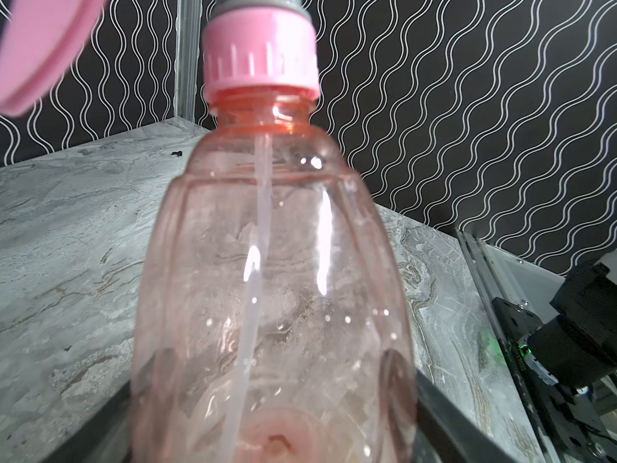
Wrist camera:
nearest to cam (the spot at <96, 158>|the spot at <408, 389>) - the spot at <408, 389>
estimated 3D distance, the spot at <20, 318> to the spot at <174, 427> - 24.5cm
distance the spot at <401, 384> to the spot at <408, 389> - 0.4cm
